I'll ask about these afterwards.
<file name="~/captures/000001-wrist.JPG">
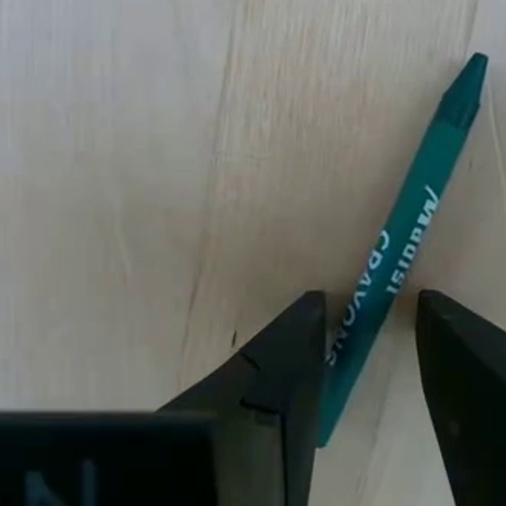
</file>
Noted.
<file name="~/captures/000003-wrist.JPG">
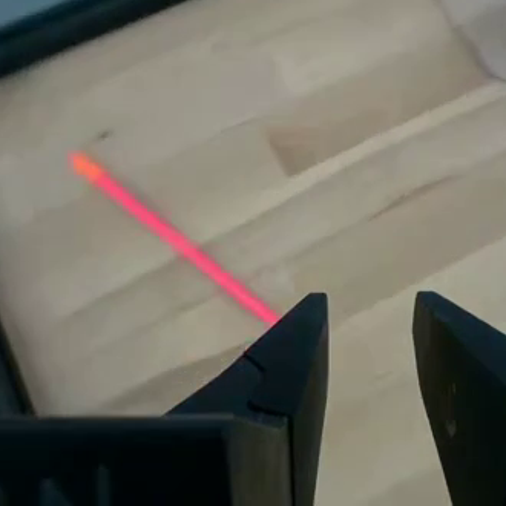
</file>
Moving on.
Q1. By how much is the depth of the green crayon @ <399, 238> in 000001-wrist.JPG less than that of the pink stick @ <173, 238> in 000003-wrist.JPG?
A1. 19.9 cm

